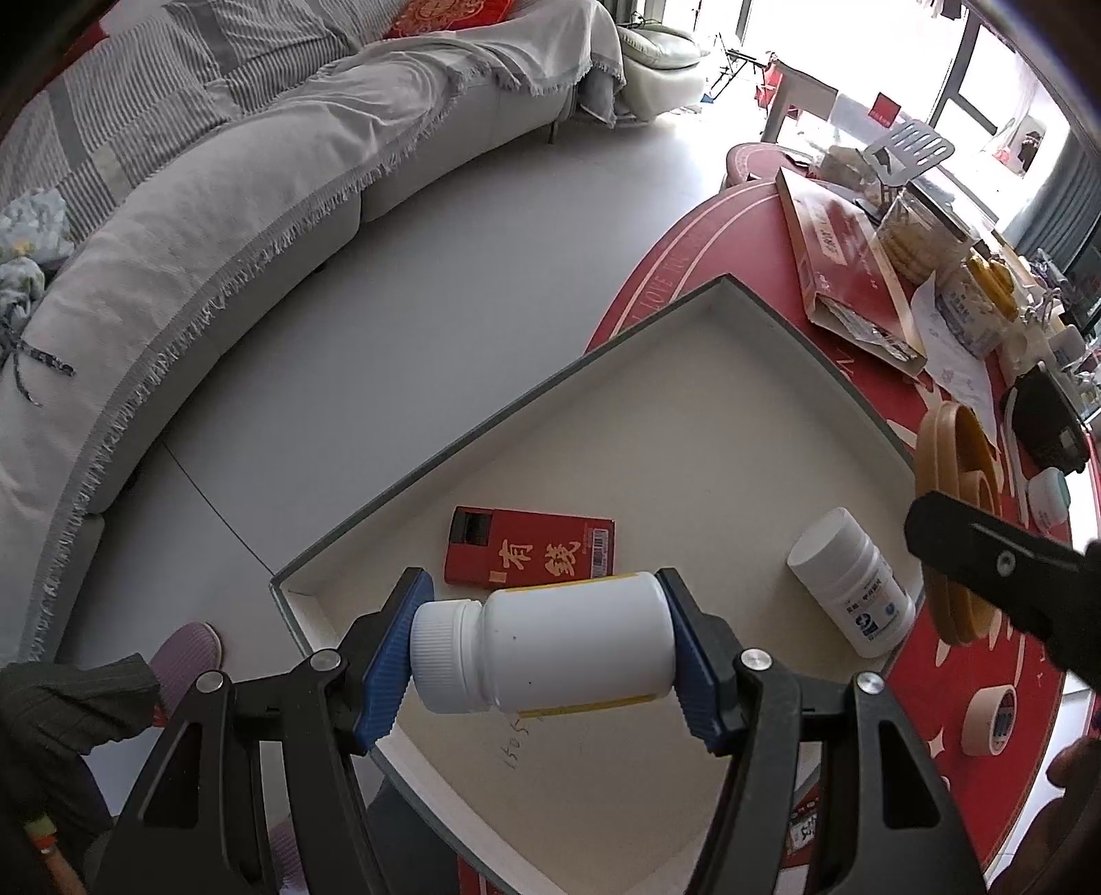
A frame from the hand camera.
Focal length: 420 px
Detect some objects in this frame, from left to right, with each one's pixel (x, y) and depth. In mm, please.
gray sofa: [486, 118], 755 mm
small red box: [488, 549], 169 mm
white shallow box: [711, 432], 208 mm
red book: [850, 288], 250 mm

